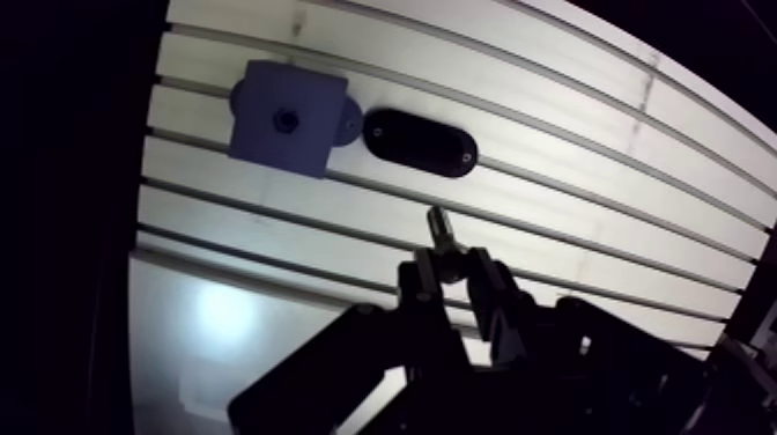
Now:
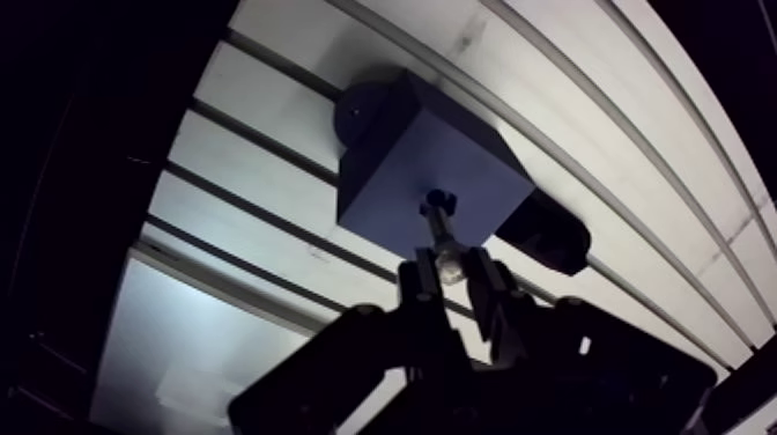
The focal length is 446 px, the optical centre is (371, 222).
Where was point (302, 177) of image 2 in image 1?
[230, 160]
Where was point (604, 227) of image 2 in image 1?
[487, 131]
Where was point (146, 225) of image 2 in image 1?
[139, 233]
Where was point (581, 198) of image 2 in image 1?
[448, 111]
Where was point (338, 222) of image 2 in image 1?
[230, 155]
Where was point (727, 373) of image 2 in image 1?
[749, 268]
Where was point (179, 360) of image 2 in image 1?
[188, 353]
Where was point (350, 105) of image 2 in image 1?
[240, 96]
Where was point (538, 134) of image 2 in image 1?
[387, 74]
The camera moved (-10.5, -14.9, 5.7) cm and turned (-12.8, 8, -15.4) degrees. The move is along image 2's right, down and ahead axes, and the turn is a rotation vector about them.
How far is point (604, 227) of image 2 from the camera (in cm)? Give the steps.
Same point in image 1: (487, 131)
Lens distortion: too large to triangulate
Depth by eye ≈ 32.3 cm
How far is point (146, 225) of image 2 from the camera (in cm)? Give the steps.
Same point in image 1: (139, 233)
Lens distortion: too large to triangulate
Depth by eye ≈ 30.4 cm
